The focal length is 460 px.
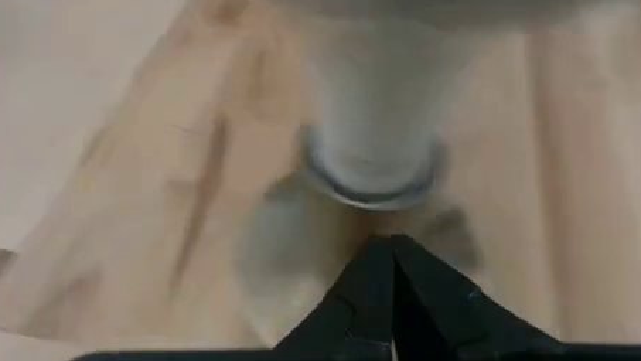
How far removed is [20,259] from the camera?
0.643 ft

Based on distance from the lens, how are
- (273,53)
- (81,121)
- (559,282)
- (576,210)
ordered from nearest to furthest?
1. (559,282)
2. (576,210)
3. (81,121)
4. (273,53)

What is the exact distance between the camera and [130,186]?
0.217 metres

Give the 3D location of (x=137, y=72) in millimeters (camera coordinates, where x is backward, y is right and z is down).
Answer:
(-263, -102, -60)

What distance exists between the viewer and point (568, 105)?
0.812 ft

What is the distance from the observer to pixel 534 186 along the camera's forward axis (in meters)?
0.215

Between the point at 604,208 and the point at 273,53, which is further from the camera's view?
the point at 273,53

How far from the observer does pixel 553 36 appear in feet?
0.935

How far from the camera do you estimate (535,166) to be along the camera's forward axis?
0.222 m

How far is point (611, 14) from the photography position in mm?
299

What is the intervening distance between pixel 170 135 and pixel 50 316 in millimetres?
97

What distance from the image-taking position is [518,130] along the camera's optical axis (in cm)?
23.6

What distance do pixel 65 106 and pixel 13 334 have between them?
0.120 m

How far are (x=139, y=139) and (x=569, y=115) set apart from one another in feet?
0.747

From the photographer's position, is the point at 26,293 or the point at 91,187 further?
the point at 91,187

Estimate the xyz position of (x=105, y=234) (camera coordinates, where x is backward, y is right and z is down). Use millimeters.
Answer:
(-202, -92, 23)

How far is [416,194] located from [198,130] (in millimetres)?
114

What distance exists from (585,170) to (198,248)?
0.617ft

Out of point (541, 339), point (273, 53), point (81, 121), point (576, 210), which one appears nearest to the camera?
point (541, 339)

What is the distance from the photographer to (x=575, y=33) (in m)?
0.286

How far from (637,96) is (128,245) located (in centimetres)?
27.9

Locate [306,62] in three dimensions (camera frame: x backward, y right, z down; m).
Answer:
(-0.269, -0.008, -0.069)

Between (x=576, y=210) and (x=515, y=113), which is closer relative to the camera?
(x=576, y=210)
